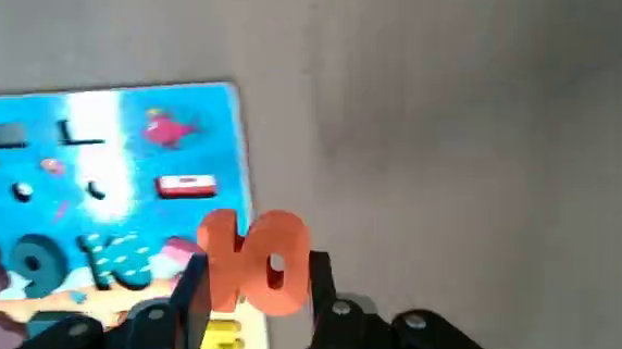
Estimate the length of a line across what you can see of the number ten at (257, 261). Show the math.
Physical size ≈ 3.5 cm
Edge pixels: (208, 261), (309, 263)
Apparent size = √((309 - 208)² + (263 - 261)²) = 101 px
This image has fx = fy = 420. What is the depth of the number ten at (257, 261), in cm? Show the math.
Depth = focal length · physical size / apparent size = 420 · 3.5 / 101 = 14.6 cm
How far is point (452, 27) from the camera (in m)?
0.183
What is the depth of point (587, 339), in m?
0.227
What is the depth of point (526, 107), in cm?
19.1
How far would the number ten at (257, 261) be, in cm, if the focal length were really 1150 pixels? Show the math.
Depth = focal length · physical size / apparent size = 1150 · 3.5 / 101 = 39.9 cm
